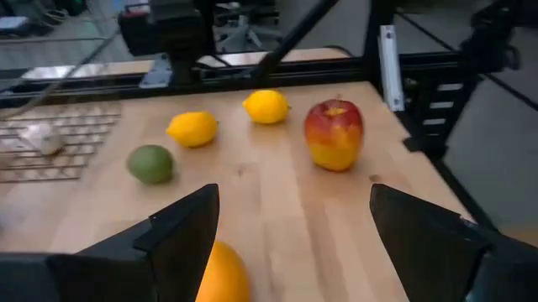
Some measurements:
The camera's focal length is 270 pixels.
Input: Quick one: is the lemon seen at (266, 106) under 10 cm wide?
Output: Yes.
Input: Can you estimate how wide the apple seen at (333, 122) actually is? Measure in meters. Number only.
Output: 0.07
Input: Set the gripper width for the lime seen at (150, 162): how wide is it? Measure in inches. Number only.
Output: 2
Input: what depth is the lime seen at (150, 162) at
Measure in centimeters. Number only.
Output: 34
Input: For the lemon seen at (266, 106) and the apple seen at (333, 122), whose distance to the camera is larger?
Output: lemon
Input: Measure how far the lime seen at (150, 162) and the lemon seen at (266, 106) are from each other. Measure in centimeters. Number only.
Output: 18
